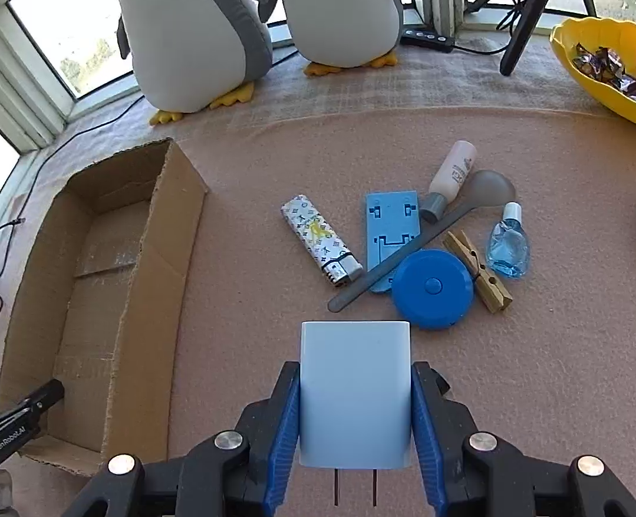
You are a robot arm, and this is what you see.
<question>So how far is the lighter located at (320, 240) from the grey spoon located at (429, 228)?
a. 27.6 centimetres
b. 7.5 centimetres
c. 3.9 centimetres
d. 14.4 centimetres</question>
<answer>b</answer>
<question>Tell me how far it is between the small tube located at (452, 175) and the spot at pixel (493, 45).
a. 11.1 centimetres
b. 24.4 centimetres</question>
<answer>b</answer>
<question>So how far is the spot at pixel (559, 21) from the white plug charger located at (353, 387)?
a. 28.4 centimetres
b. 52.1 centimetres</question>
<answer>b</answer>
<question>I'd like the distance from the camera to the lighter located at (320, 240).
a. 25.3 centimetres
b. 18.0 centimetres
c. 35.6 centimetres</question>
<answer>a</answer>
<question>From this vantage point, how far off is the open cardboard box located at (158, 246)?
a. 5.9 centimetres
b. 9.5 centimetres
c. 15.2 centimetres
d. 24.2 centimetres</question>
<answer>d</answer>
